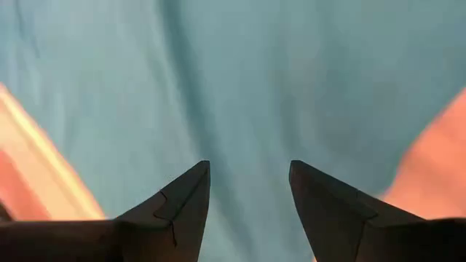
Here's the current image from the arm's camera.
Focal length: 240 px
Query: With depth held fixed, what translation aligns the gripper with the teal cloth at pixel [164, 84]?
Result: 59 mm left and 29 mm up
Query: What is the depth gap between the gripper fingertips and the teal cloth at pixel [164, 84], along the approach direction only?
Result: 72 mm
